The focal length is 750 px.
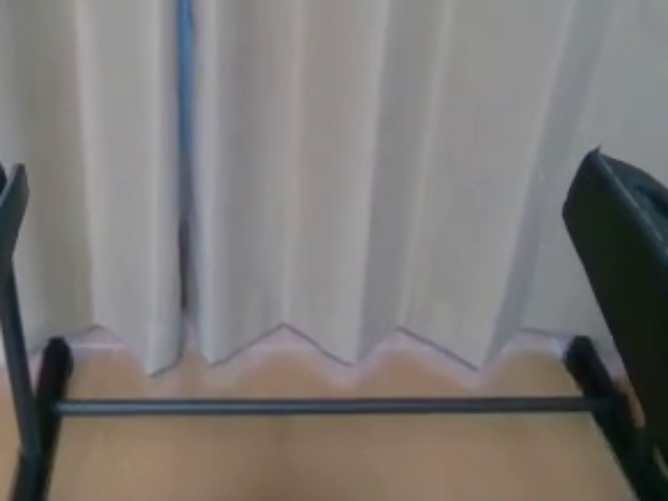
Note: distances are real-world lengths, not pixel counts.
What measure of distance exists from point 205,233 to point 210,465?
0.962 feet

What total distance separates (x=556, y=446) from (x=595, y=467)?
0.168ft

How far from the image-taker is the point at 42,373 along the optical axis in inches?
39.04

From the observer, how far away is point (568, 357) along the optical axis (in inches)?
45.88

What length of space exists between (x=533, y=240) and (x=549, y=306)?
16.6 centimetres

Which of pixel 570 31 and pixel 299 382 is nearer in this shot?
pixel 570 31

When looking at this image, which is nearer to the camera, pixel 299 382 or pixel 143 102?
pixel 143 102

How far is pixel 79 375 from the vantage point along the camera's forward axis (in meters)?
1.030

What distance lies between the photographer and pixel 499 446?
1.028 metres

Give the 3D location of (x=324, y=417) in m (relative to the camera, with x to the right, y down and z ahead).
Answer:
(-0.016, 0.223, 1.031)

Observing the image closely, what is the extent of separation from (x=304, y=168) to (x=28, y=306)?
41.7 centimetres

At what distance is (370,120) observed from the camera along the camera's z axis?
0.868m

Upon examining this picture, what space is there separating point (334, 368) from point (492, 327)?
226mm

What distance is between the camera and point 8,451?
35.81 inches

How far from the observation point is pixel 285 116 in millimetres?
899

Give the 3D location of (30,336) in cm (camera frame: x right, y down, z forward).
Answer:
(-42.1, 11.9, 100.3)

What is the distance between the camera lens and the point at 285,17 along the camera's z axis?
2.716ft

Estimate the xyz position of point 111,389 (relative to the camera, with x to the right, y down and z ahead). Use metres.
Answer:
(-0.309, 0.191, 1.015)

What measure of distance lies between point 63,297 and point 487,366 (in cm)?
60.4

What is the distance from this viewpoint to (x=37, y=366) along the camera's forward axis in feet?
3.327
